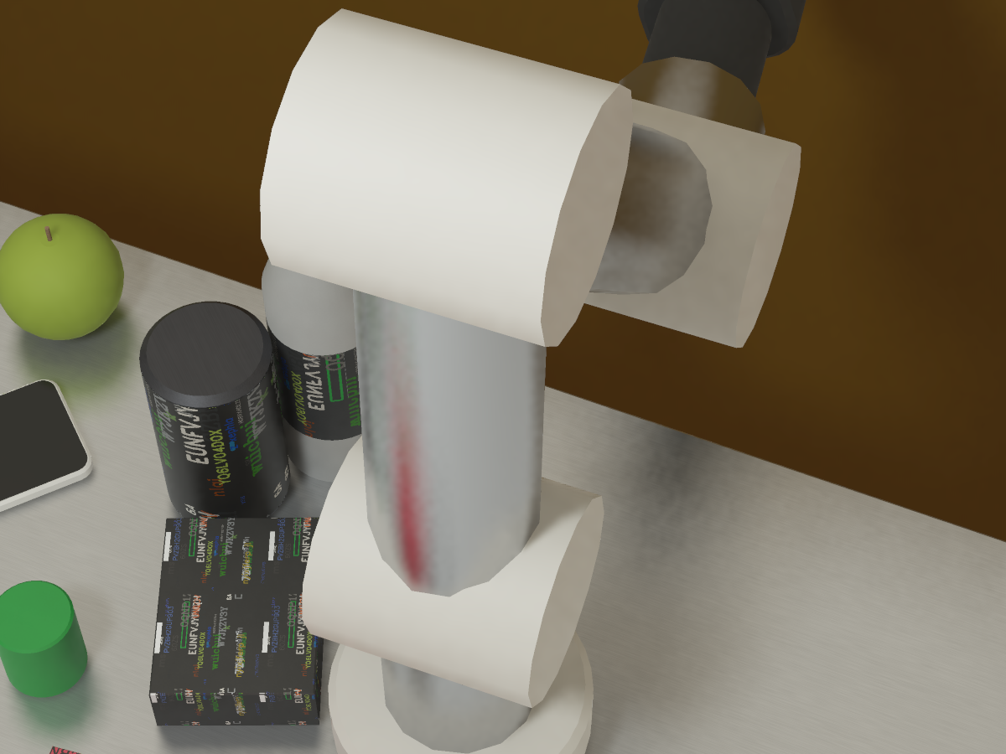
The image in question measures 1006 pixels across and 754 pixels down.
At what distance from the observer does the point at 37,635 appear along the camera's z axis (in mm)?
1155

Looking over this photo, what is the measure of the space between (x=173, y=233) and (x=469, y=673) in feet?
3.215

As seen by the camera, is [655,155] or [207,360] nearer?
[655,155]

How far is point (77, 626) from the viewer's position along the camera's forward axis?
3.848 feet

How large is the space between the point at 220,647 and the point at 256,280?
809mm

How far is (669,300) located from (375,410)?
18.8 centimetres

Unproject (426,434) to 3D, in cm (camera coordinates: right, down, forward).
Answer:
(-3.0, 2.3, 92.4)

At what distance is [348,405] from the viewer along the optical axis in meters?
1.208

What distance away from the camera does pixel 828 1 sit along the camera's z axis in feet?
4.729

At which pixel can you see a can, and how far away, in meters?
(216, 411), 1.153 meters

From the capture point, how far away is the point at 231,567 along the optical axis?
119.4cm

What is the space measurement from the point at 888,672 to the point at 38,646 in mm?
427

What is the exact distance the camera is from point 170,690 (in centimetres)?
115.3

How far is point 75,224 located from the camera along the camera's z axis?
1292 millimetres

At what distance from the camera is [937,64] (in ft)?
4.742

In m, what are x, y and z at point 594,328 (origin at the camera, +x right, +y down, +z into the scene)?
(0.071, -0.037, 1.805)

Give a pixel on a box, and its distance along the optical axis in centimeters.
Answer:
(235, 625), 117.4 centimeters

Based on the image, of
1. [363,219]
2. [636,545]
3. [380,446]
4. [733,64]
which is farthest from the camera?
[636,545]

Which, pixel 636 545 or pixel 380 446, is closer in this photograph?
pixel 380 446
